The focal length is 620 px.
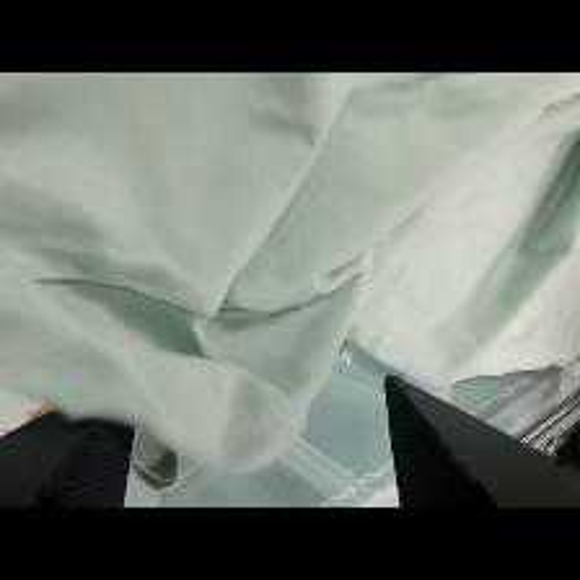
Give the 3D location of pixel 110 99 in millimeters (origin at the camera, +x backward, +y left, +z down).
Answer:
(-179, 46, -58)

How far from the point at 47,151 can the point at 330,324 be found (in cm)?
15.7

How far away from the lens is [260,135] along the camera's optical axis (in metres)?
0.223

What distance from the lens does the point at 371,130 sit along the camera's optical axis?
0.868 feet

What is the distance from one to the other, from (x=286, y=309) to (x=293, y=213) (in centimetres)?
4.3

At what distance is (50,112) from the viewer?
0.554ft

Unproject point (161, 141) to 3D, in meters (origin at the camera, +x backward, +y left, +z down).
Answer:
(-0.196, 0.034, -0.050)

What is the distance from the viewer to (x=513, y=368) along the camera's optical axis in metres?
0.485

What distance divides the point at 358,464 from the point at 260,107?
0.228 meters

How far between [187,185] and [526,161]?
249 mm

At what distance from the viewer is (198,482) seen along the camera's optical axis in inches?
10.68

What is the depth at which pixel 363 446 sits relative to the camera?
36.2 cm

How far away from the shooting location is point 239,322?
254 mm

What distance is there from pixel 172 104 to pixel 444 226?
189 millimetres

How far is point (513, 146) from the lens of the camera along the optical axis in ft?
1.164

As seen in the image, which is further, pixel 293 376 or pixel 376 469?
pixel 376 469

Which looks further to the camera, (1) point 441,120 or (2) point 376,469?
(2) point 376,469

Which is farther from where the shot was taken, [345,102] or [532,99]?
[532,99]

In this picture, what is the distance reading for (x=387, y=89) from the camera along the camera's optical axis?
261 mm

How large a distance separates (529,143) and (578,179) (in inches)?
3.81

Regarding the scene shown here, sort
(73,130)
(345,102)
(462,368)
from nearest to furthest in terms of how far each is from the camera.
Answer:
(73,130) < (345,102) < (462,368)

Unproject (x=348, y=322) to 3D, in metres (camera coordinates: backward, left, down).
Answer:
(-0.299, -0.037, 0.011)

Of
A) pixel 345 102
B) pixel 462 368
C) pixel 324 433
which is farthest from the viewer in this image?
pixel 462 368
